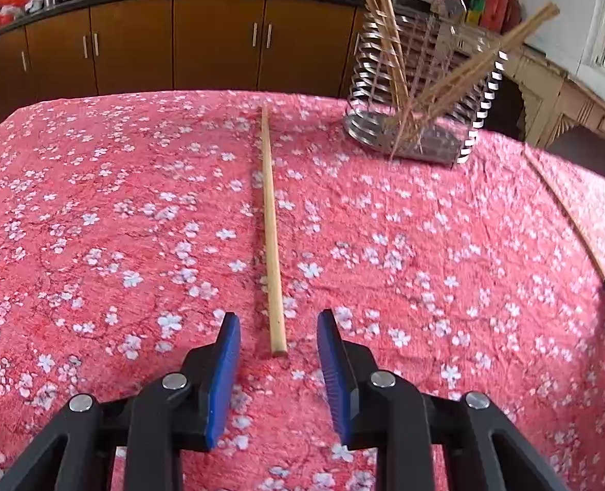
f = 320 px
Question: What's the 3D distance the pink blossom-print tablecloth @ column 74, row 241 to the spot at pixel column 492, row 370?
Answer: 25.5 cm.

Question: camera to the spot at pixel column 482, row 172 distance pls
Answer: 30.6 cm.

Question: For the spot at pixel column 143, row 414 and the spot at pixel column 461, row 389, which is farther from the camera?
Answer: The spot at pixel column 461, row 389.

